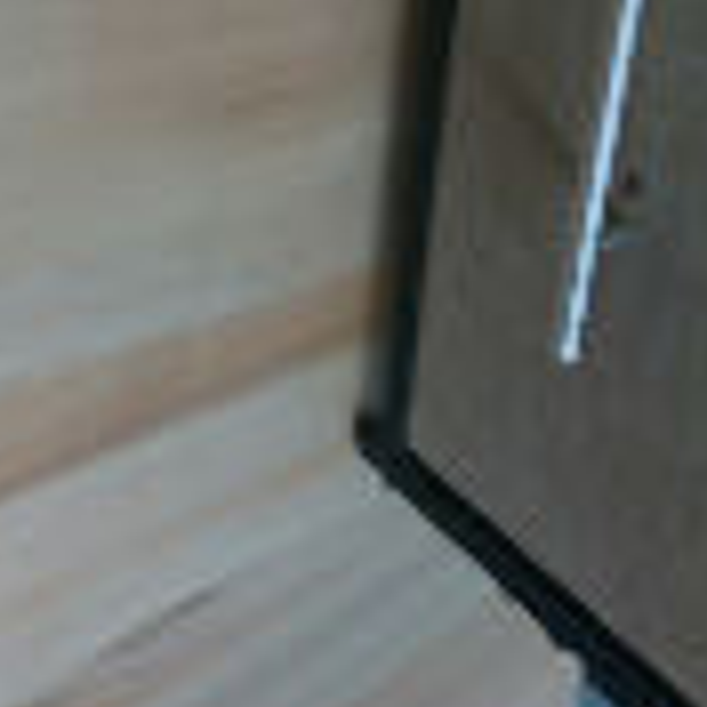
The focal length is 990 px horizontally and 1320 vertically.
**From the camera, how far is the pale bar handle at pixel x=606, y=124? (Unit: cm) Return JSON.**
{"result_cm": 39}

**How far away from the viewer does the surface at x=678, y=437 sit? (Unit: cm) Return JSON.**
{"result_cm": 40}

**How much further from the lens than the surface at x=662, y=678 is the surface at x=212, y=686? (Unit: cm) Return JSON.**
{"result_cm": 10}

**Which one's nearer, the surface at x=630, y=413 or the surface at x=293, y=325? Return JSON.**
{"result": "surface at x=630, y=413"}

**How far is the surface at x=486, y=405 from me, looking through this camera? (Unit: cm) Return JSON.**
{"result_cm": 47}

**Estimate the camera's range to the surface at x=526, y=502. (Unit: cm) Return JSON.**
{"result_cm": 46}

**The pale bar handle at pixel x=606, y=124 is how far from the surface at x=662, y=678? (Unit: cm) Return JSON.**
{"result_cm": 17}

